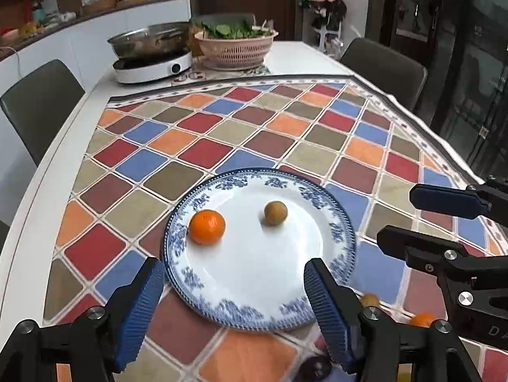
Input: If told to leave out the wider object, which of the blue-and-white plate at column 244, row 283 or the orange at column 207, row 224 would you keep? Format: JSON
Output: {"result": "the orange"}
Input: If you moved each item into the custom-cut foam slot meant for the other, which would refuse to go in, the orange at column 207, row 224 or the blue-and-white plate at column 244, row 283? Format: JSON
Output: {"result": "the blue-and-white plate"}
